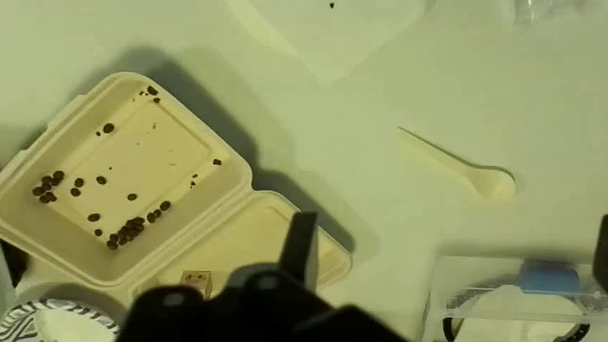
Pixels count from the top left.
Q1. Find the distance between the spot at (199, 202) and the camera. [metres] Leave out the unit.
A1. 0.544

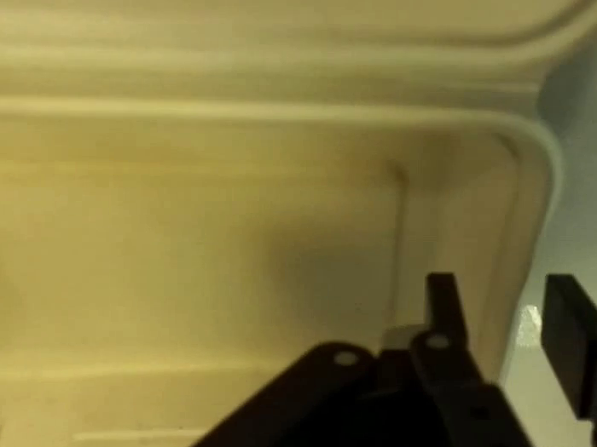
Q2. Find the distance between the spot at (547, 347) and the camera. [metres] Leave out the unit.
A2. 0.163

